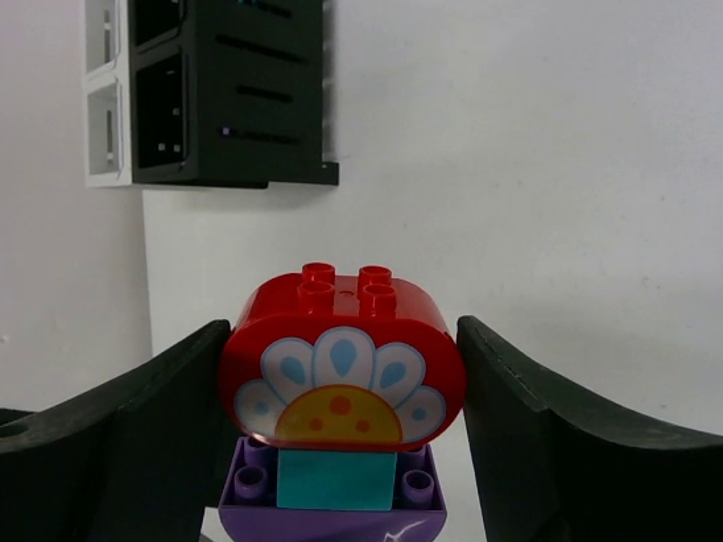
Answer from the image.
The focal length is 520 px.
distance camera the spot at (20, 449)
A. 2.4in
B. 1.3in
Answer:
A
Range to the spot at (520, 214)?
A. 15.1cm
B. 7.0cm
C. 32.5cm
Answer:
C
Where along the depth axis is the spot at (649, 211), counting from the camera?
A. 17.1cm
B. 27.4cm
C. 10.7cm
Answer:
B
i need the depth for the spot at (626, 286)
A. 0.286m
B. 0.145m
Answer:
A
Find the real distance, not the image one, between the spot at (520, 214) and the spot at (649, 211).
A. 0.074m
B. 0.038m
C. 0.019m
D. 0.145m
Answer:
A
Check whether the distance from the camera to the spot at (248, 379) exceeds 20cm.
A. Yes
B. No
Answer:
B
